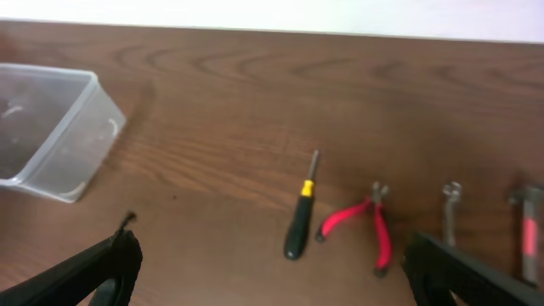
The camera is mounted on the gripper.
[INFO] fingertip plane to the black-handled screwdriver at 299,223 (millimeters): 187
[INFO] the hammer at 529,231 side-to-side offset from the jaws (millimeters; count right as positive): 274
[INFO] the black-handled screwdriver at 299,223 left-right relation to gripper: right
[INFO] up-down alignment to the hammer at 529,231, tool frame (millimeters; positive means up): -126
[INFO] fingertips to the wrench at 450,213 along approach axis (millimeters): 187
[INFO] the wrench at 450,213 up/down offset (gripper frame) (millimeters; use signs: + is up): -125
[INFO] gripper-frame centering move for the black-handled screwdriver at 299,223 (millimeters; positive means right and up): [34, -138]
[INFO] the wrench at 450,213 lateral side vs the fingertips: right
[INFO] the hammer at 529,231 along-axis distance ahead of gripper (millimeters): 159
